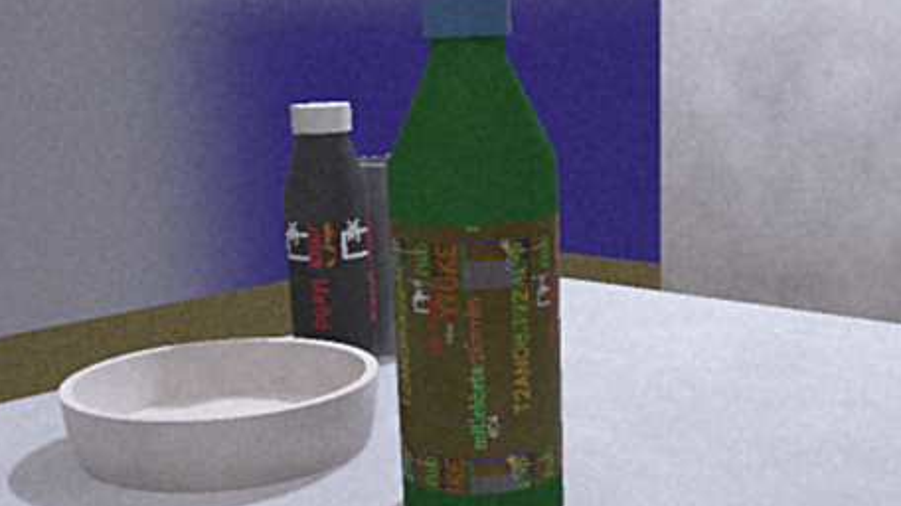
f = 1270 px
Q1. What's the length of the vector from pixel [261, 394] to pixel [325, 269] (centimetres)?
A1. 7

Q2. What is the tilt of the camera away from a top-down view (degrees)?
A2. 81

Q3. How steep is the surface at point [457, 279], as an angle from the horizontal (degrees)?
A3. 90

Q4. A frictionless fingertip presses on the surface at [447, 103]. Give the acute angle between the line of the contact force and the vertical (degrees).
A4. 65

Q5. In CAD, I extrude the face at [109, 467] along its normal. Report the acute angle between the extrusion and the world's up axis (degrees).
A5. 76

